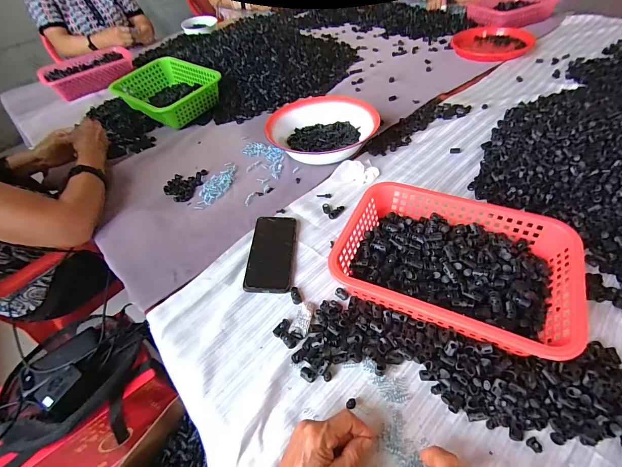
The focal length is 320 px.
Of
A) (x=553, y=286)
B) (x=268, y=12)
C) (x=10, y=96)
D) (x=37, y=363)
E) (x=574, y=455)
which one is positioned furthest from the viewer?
(x=268, y=12)

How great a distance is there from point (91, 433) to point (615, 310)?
2.898ft

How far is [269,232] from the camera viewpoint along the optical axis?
572 mm

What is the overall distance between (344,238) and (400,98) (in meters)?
0.58

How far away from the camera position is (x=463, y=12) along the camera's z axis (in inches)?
47.32

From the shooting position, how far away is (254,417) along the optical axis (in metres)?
0.38

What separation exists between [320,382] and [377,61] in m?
1.01

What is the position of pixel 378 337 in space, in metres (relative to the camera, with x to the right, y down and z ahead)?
(0.091, 0.141, 0.429)

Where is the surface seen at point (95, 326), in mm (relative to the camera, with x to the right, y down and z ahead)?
(-482, 208, 705)

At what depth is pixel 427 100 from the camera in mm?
844

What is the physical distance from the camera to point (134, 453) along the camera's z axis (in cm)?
64.9

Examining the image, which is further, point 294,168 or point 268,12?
point 268,12

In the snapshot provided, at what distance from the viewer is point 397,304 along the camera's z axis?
17.23 inches

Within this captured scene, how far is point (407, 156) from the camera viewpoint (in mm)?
700

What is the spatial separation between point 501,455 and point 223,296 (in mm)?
403

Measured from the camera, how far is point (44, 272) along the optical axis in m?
0.61

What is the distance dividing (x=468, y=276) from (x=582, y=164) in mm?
304

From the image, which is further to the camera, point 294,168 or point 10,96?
point 10,96

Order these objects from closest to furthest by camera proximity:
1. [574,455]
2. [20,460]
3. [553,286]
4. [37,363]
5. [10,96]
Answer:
1. [574,455]
2. [553,286]
3. [20,460]
4. [37,363]
5. [10,96]

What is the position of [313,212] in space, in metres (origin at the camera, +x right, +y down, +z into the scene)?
(0.004, -0.039, 0.610)

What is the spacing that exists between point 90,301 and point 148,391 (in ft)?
0.90

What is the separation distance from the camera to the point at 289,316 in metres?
0.47

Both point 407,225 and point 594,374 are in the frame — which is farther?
point 407,225
